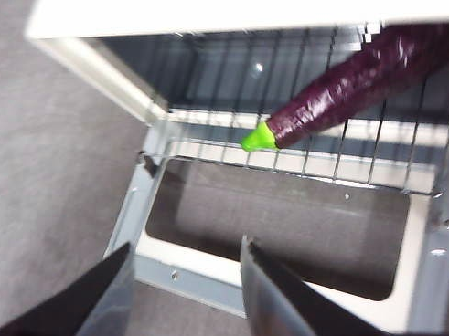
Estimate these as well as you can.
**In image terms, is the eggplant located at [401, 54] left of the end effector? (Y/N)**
N

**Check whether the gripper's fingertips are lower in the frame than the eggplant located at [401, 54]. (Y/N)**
Y

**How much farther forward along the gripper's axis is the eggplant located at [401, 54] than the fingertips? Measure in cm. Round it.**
14

